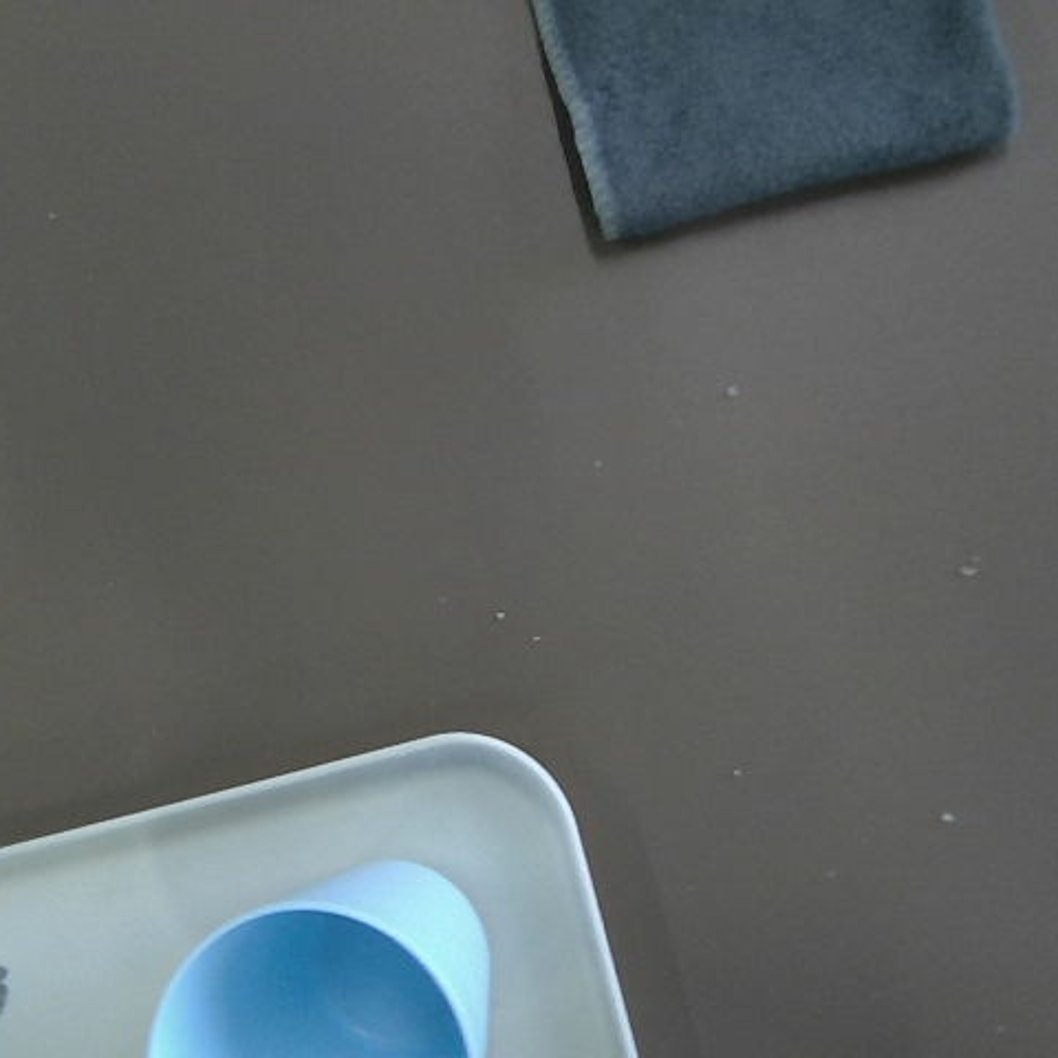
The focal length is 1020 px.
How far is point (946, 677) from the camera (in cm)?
30.3
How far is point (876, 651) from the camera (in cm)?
30.7
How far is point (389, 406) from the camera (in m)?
0.34
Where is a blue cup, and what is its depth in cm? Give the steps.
Pixel: (364, 968)
Edges: (188, 959), (488, 959)
Apparent size = 488 - 188 = 300 px
Physical size ≈ 8.6 cm
Depth = focal length · physical size / apparent size = 1020 · 8.6 / 300 = 29.2 cm
